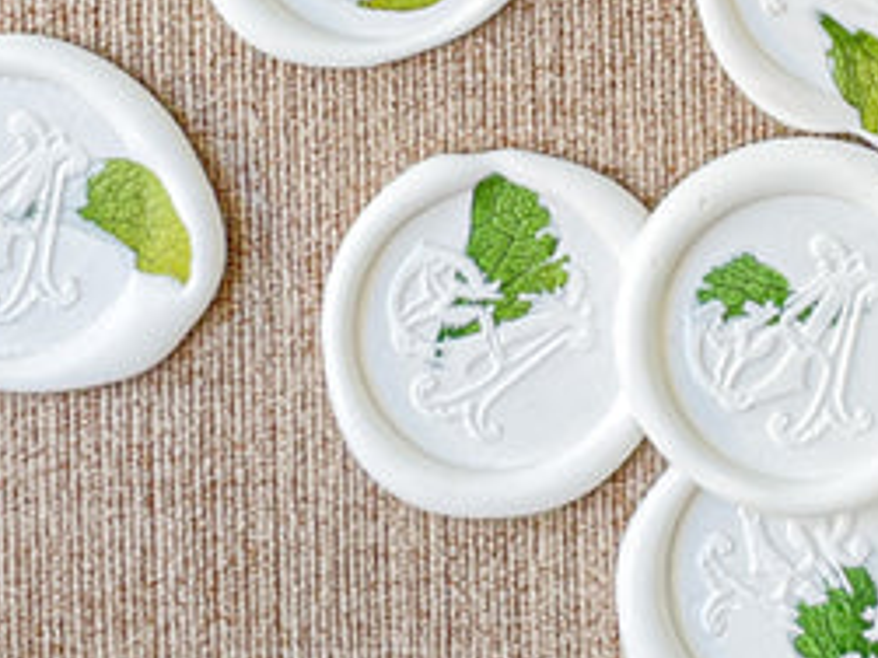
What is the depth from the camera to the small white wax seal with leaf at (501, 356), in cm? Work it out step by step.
Edge pixels: (483, 155), (483, 518)
Physical size parallel to the image plane ≈ 3.1 cm
Size in pixels = 518 - 155 = 363 px
Focal length ≈ 5720 px
Depth = focal length × physical size / size in pixels = 5720 × 3.1 / 363 = 48.8 cm
